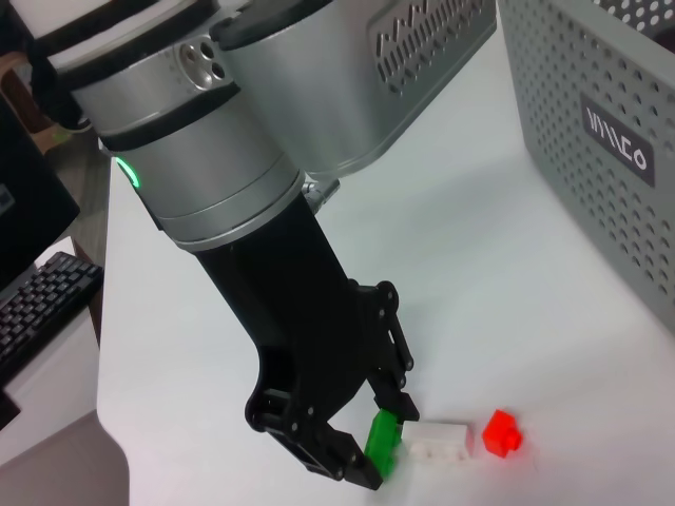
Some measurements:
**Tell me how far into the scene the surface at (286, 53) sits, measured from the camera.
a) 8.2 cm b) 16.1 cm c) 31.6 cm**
b

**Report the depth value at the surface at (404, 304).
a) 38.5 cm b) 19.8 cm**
a

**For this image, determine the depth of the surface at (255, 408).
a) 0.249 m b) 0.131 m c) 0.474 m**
a

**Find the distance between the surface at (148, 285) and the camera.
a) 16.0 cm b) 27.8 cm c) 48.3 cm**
c

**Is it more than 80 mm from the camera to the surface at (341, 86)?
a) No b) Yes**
b

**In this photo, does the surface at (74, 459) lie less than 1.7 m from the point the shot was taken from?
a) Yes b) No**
a

